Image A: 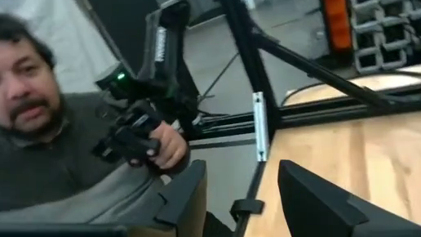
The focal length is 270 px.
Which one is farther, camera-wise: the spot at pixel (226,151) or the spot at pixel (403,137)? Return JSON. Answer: {"answer": "spot at pixel (226,151)"}
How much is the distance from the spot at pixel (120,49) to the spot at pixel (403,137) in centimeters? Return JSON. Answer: {"answer_cm": 240.0}
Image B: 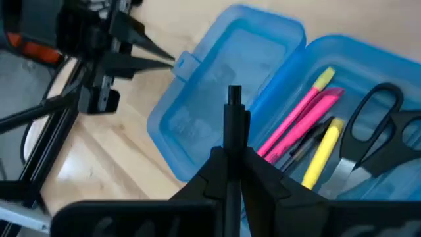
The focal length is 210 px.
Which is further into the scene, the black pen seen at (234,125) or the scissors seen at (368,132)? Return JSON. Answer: {"answer": "scissors"}
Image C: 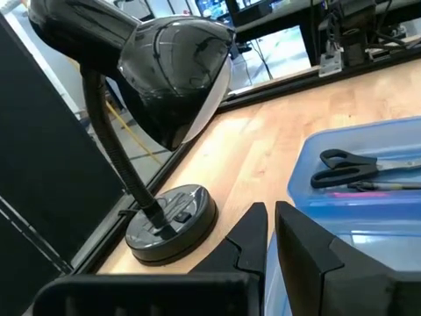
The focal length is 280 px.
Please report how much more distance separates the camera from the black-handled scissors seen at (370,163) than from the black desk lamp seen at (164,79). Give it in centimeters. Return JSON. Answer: {"answer_cm": 8.0}
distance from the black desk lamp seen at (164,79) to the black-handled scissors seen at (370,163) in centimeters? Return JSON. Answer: {"answer_cm": 25.9}
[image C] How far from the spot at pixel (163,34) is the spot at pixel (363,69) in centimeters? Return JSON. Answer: {"answer_cm": 52.2}
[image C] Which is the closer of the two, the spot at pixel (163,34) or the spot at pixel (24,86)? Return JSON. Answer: {"answer": "spot at pixel (163,34)"}
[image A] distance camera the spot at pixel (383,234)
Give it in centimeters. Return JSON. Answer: {"answer_cm": 4.7}
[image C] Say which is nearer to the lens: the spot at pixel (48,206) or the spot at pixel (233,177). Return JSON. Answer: {"answer": "spot at pixel (233,177)"}
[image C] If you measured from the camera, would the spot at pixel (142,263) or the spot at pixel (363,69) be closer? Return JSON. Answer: {"answer": "spot at pixel (142,263)"}
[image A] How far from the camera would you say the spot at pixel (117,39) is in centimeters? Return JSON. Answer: {"answer_cm": 242.6}
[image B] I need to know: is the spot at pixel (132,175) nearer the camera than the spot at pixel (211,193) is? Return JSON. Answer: {"answer": false}
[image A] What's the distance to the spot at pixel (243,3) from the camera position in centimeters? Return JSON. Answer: {"answer_cm": 51.4}
